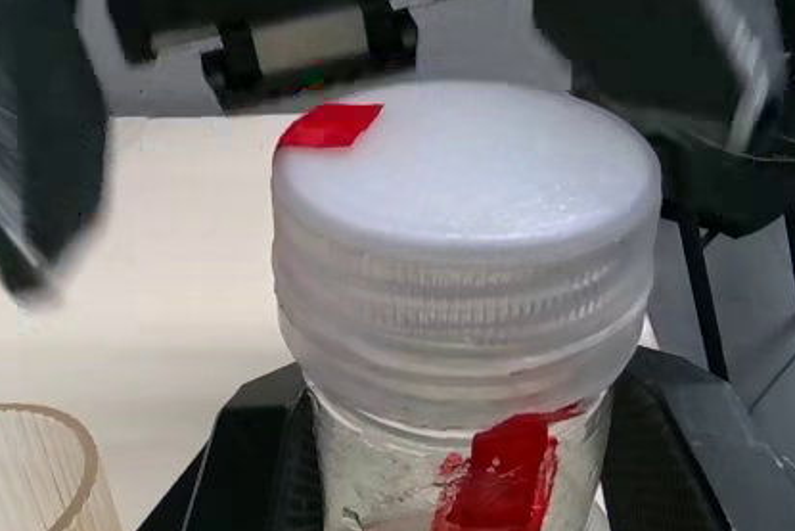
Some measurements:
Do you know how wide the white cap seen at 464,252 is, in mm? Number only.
33
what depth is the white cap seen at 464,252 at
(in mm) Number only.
58
